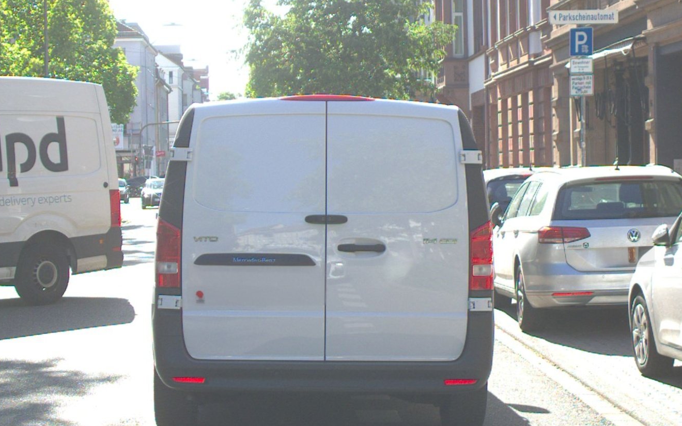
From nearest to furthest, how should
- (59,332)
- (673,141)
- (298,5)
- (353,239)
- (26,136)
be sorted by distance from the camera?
(353,239) → (59,332) → (26,136) → (673,141) → (298,5)

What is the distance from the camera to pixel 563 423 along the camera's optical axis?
1075 cm

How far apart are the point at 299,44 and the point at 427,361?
125 feet

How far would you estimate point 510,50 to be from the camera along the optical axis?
169 ft

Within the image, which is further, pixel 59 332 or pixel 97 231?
pixel 97 231

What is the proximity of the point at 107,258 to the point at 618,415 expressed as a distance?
393 inches

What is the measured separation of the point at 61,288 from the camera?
19644 millimetres

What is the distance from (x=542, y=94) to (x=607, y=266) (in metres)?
31.5

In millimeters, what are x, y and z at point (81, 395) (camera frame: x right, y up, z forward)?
(-1736, -1214, 11809)

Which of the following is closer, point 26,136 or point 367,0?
point 26,136

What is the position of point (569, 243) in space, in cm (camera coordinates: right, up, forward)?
(198, -26, 1541)

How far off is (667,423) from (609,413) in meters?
0.71

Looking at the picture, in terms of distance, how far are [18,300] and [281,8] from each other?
95.2ft

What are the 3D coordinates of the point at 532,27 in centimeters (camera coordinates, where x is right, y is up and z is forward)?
(506, 487, 4690)

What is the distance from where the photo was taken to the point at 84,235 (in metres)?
20.2

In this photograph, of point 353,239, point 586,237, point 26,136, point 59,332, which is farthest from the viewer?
point 26,136

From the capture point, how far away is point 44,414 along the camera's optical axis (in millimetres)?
10919

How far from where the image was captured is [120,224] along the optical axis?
66.8 ft

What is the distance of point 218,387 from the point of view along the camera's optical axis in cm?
923

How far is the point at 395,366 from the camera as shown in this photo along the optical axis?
9.18 m

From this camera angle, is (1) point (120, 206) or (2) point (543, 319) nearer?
(2) point (543, 319)

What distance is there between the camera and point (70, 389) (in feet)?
39.7

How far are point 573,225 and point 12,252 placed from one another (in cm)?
664
